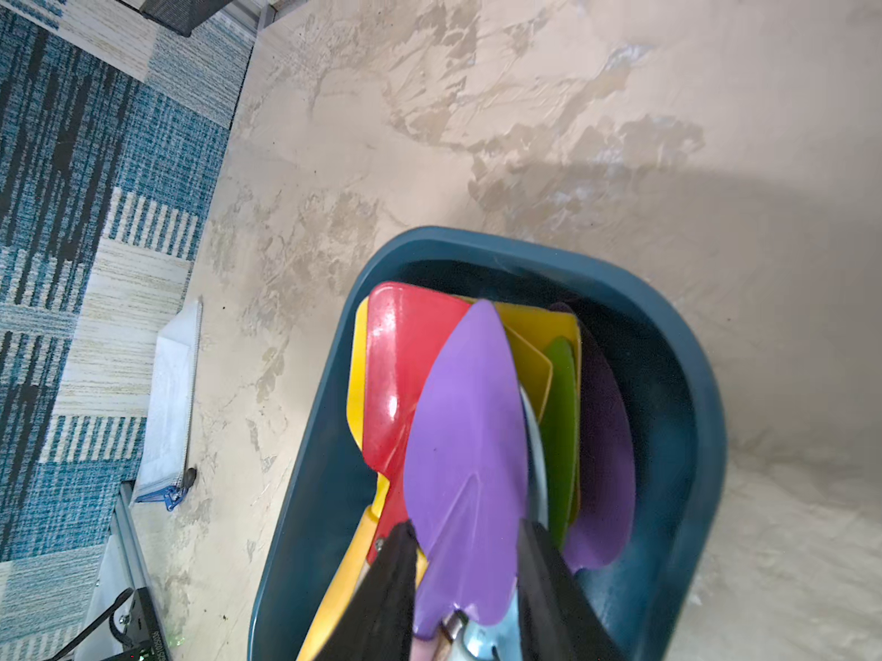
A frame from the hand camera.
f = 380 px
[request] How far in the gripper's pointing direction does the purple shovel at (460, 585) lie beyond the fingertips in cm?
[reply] 1.5 centimeters.
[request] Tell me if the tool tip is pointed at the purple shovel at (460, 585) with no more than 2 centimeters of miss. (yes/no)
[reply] No.
